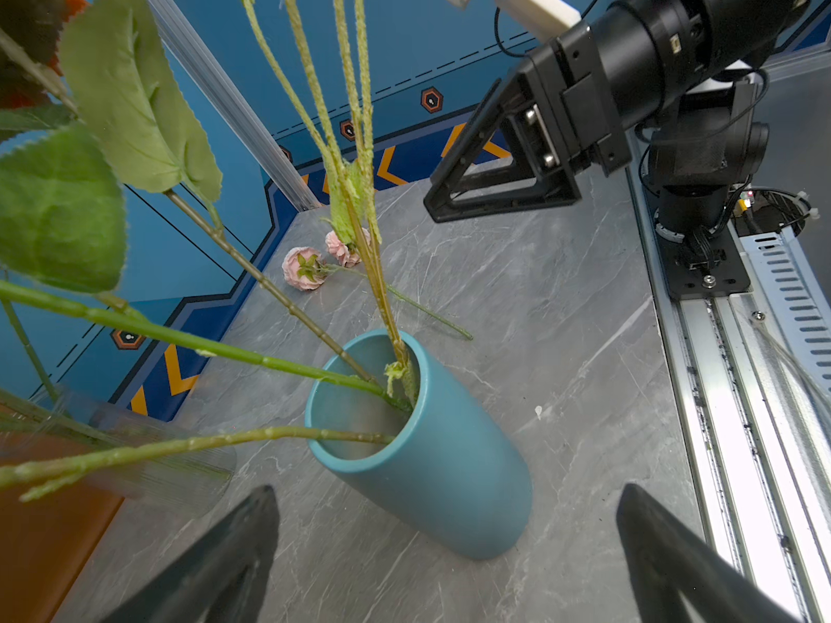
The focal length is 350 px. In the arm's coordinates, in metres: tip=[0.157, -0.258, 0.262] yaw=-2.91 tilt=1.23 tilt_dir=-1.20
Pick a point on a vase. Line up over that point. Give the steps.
Vase: at (448, 476)
Going straight down, the gripper lands at: (567, 593)
Offset right in the image ≈ -0.033 m
Offset up in the image ≈ 0.036 m
Image right, in the arm's axes = (cos(yaw), sin(yaw)) = (cos(-2.91), sin(-2.91)) = (-0.973, -0.230)
Image up, in the arm's axes = (-sin(yaw), cos(yaw)) = (0.230, -0.973)
Move = offset right × image right + offset up × image up = -0.033 × (-0.973, -0.230) + 0.036 × (0.230, -0.973) = (0.040, -0.027) m
Target = tip + move = (0.157, -0.258) + (0.040, -0.027) = (0.197, -0.285) m
Length of the move = √(0.040² + (-0.027)²) = 0.048 m
Lined up before the move (within 0.02 m)? 0.048 ≥ 0.02, so no
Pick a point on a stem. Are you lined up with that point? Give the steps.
Stem: at (82, 463)
Going straight down, the gripper lands at: (567, 593)
Offset right in the image ≈ -0.107 m
Offset up in the image ≈ 0.014 m
Image right, in the arm's axes = (cos(yaw), sin(yaw)) = (cos(-2.91), sin(-2.91)) = (-0.973, -0.230)
Image up, in the arm's axes = (-sin(yaw), cos(yaw)) = (0.230, -0.973)
Move = offset right × image right + offset up × image up = -0.107 × (-0.973, -0.230) + 0.014 × (0.230, -0.973) = (0.107, 0.011) m
Target = tip + move = (0.157, -0.258) + (0.107, 0.011) = (0.264, -0.247) m
Length of the move = √(0.107² + 0.011²) = 0.108 m
Lined up (within 0.02 m)? 0.108 ≥ 0.02, so no
